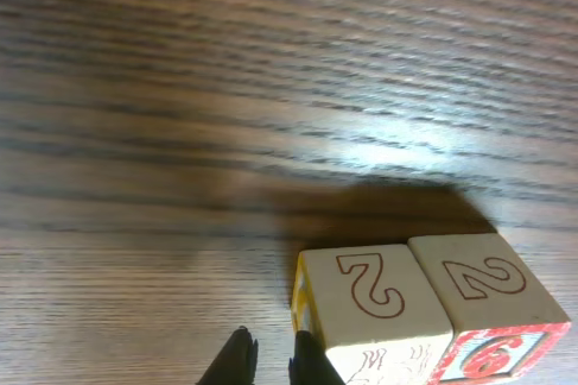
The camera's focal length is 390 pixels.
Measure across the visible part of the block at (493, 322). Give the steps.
Actual size ≈ 3.8 cm
Endpoints: (483, 234), (501, 381)
Apparent size = √((501 - 483)² + (381 - 234)²) = 148 px
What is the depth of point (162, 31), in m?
0.065
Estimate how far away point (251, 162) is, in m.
0.085
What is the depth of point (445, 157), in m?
0.091
